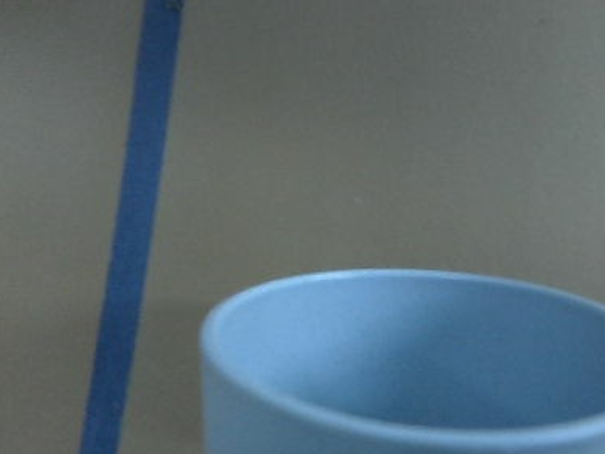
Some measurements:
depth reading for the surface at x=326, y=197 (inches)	8
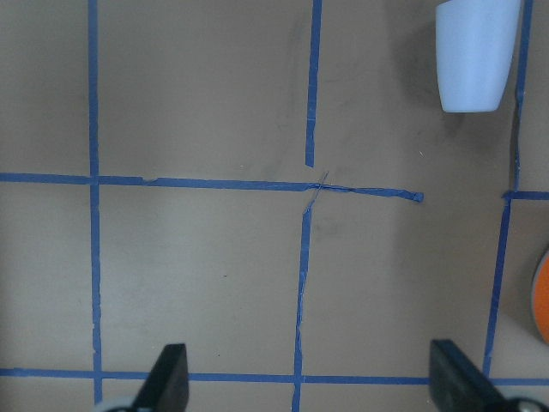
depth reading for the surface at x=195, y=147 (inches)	18
